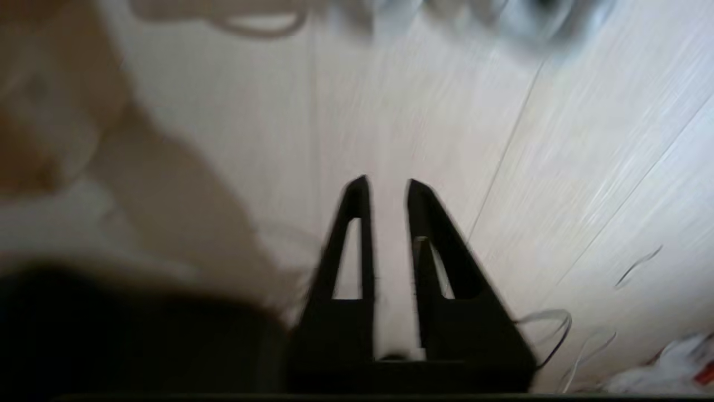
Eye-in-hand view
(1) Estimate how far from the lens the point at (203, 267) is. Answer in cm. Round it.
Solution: 47 cm.
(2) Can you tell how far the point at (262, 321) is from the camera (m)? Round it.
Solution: 0.53 m.
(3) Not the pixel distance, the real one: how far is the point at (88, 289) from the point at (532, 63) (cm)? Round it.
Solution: 57 cm.
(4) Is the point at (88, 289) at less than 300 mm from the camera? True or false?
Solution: False.
